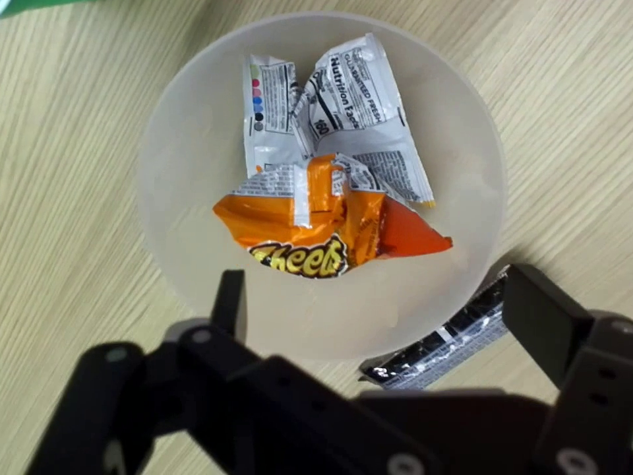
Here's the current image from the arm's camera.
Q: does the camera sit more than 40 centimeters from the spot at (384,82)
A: no
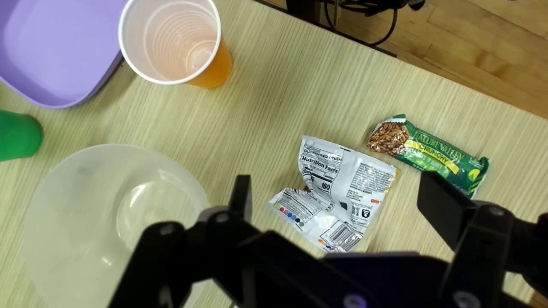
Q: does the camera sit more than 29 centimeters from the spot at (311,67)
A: yes
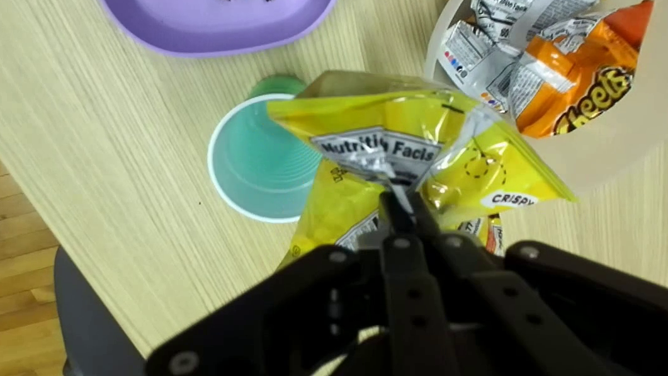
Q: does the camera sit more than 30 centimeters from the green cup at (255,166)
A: yes
